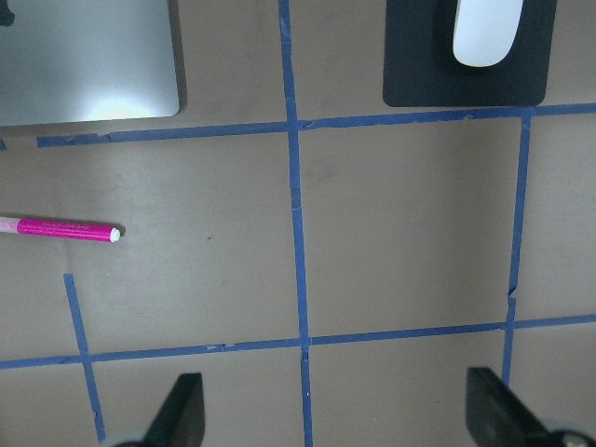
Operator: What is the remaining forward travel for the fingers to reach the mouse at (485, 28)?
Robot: 0.255 m ahead.
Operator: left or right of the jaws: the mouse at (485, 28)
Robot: The mouse at (485, 28)? right.
